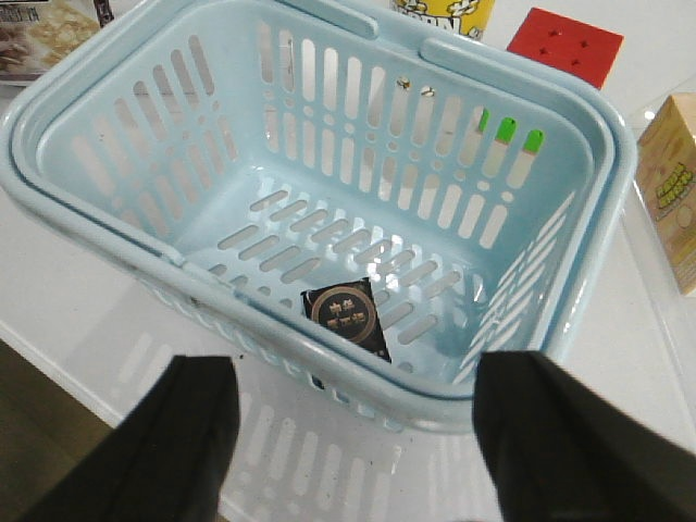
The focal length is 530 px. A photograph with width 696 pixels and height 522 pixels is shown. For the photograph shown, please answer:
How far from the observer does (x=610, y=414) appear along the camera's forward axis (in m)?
0.09

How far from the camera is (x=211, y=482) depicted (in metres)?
0.09

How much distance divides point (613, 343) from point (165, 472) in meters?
0.43

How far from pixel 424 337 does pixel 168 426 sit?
348 millimetres

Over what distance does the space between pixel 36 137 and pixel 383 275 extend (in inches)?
10.52

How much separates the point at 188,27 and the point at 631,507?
1.253 feet

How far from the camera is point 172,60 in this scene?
1.265 feet

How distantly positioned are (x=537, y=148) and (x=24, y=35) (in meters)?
0.48

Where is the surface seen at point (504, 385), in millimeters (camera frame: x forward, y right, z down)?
(100, 30, 26)

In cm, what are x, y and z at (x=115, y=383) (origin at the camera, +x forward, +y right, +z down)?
(40.7, -17.2, 10.2)

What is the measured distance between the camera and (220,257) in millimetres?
456

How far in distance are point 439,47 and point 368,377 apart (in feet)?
0.71

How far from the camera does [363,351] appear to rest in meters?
0.23

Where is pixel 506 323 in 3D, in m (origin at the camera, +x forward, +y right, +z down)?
(0.304, 0.091, 0.043)

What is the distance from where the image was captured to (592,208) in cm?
27.3

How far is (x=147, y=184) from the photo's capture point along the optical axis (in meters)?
0.40

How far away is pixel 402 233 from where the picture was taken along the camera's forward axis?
1.545ft

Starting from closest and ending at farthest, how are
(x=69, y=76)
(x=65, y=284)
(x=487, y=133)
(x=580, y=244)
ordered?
(x=580, y=244)
(x=69, y=76)
(x=487, y=133)
(x=65, y=284)

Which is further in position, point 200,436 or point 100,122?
point 100,122

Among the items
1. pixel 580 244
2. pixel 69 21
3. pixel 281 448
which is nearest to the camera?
pixel 580 244

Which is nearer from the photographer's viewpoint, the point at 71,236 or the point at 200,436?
the point at 200,436

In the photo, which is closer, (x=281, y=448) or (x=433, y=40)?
(x=433, y=40)

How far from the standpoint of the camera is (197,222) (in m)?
0.47
